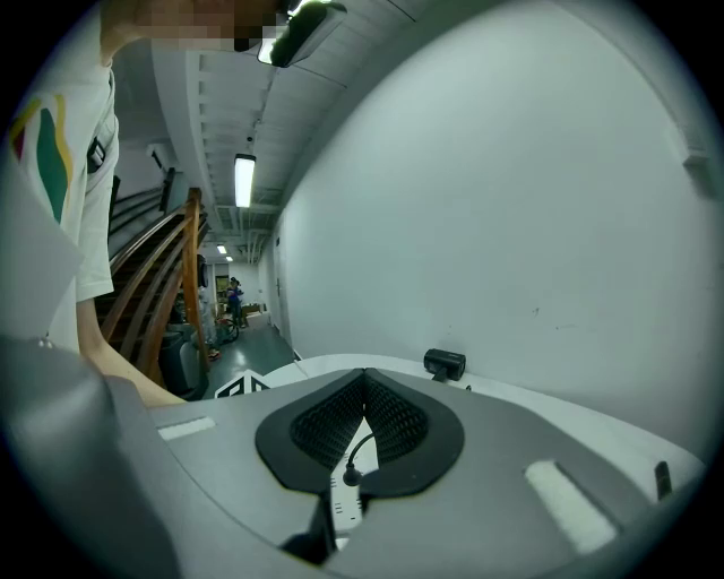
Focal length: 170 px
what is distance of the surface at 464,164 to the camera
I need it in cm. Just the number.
39.5

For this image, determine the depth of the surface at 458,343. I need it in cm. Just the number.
47.9

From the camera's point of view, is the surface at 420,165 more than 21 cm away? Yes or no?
yes

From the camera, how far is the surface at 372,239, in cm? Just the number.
75.8

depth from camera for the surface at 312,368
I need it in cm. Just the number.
56.0

